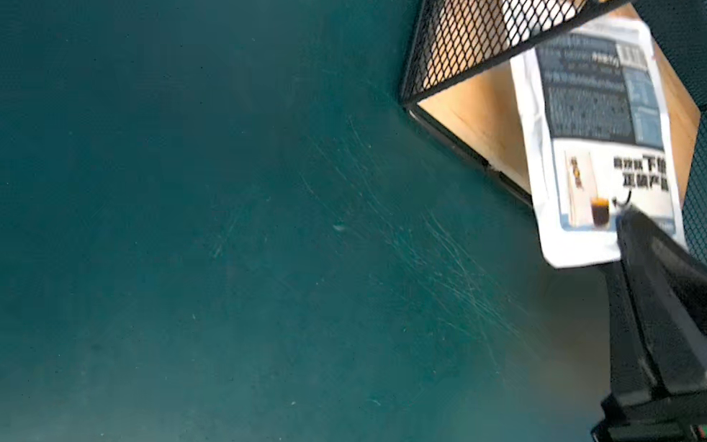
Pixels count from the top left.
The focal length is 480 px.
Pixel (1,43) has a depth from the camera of 16 centimetres.
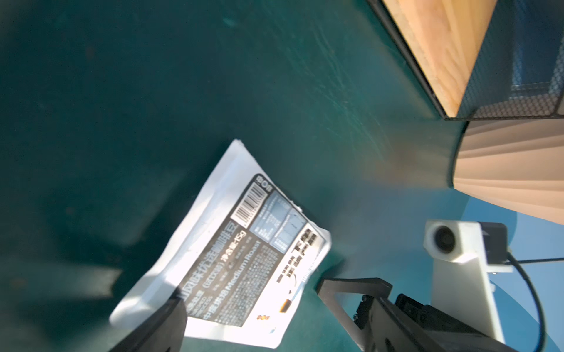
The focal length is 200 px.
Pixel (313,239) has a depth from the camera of 15 centimetres.
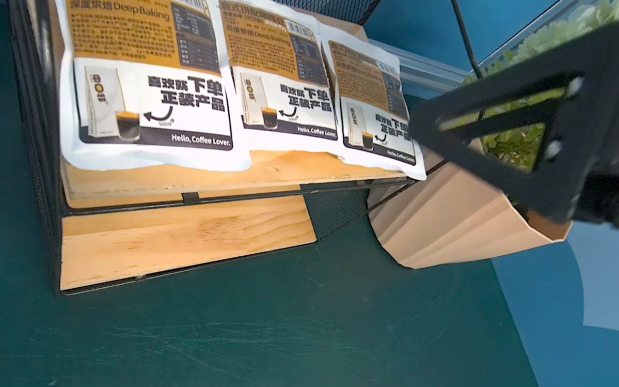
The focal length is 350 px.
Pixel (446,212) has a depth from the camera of 42 centimetres.
